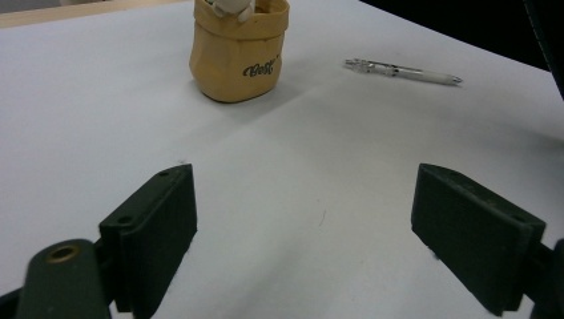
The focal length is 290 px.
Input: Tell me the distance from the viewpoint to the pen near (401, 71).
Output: 346 mm
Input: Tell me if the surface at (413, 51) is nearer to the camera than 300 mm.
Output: Nope
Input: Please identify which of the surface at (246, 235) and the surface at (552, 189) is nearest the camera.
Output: The surface at (246, 235)
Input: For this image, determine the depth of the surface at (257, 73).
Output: 248 mm
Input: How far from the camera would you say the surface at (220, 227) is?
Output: 173 mm
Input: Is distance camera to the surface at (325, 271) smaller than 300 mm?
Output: Yep
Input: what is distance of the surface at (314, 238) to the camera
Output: 178 mm
